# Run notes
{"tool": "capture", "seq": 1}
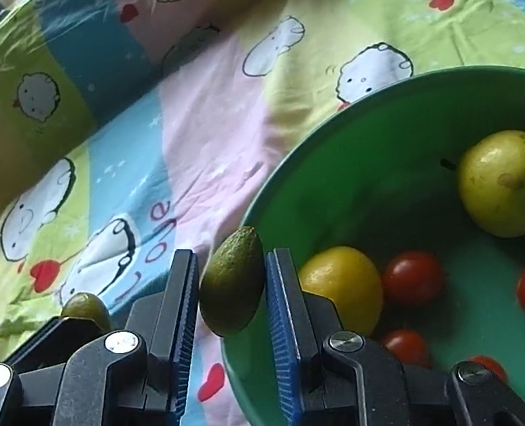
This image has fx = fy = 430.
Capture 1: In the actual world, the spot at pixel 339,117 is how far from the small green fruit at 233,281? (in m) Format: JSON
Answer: {"result_m": 0.138}
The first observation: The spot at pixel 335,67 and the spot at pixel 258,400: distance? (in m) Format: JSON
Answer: {"result_m": 0.291}
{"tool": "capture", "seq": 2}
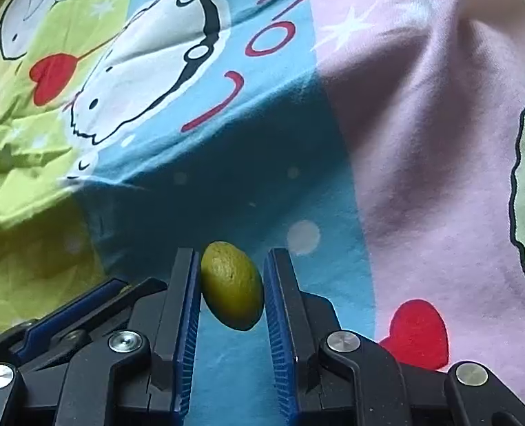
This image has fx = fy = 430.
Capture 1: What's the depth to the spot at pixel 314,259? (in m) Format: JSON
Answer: {"result_m": 0.220}
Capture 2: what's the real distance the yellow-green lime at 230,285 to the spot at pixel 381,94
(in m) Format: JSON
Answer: {"result_m": 0.075}
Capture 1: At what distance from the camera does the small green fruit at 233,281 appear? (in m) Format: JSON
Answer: {"result_m": 0.116}
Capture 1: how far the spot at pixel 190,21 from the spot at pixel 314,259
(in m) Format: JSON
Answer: {"result_m": 0.419}
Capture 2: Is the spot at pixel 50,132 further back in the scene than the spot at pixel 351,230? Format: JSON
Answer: {"result": true}
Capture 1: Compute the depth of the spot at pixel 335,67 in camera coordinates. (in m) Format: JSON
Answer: {"result_m": 0.358}
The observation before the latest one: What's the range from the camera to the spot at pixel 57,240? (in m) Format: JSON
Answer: {"result_m": 0.441}
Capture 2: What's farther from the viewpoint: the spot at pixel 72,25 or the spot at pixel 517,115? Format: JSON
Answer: {"result": "spot at pixel 72,25"}
